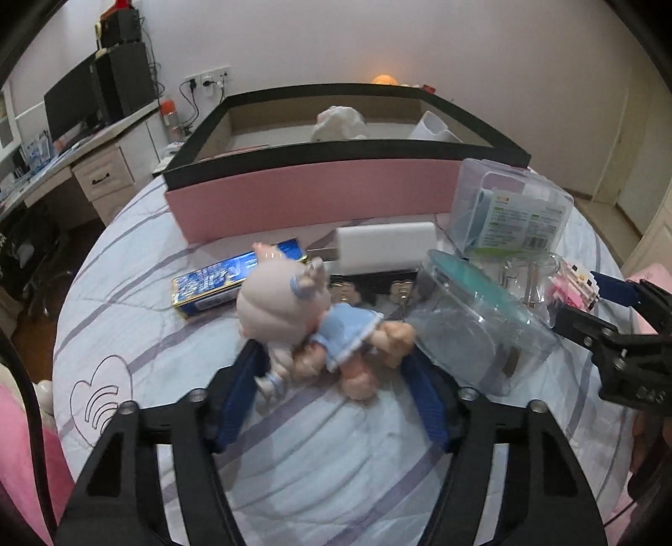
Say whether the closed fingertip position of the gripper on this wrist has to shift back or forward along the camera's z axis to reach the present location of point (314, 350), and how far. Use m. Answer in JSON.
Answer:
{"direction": "back", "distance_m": 0.033}

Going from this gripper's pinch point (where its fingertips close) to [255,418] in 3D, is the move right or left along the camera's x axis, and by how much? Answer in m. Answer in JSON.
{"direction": "left", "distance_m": 0.030}

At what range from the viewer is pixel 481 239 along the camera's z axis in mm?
133

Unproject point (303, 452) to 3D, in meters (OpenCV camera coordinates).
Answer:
(-0.010, 0.068, 0.083)

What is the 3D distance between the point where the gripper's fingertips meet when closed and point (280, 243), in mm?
59

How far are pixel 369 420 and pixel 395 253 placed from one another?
0.072m

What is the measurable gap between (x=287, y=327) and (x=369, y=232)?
2.13 inches

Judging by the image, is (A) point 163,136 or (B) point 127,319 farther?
(A) point 163,136

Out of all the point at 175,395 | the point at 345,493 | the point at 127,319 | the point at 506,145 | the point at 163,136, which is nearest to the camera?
the point at 345,493

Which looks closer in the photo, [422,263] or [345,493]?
[345,493]

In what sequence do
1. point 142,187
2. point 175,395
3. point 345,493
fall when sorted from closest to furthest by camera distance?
1. point 345,493
2. point 175,395
3. point 142,187

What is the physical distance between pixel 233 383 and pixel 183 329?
5.8 centimetres

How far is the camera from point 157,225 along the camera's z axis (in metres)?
0.172

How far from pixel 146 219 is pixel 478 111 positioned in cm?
168.3

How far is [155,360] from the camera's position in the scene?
0.342 ft

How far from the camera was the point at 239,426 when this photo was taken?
75 millimetres

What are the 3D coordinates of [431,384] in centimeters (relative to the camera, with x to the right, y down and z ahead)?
(3.5, 3.7, 8.0)

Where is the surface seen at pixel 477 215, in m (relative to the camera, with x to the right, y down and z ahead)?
(0.082, -0.034, 0.125)

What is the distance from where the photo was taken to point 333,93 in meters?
0.277

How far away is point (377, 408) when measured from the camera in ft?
0.310

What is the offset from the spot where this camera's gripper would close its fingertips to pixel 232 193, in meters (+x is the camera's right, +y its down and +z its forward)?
(-0.057, -0.084, 0.009)

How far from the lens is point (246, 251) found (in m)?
0.153

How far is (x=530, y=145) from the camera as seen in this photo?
1264mm

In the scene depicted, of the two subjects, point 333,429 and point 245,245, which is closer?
point 333,429

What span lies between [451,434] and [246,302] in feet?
0.287

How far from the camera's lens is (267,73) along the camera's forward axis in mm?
913

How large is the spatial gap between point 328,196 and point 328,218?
17 mm
